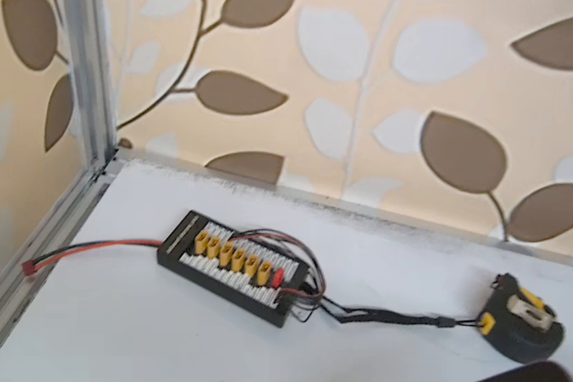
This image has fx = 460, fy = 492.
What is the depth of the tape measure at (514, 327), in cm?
41.9
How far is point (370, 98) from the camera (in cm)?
49.7
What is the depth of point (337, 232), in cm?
51.7
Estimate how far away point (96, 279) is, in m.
0.448
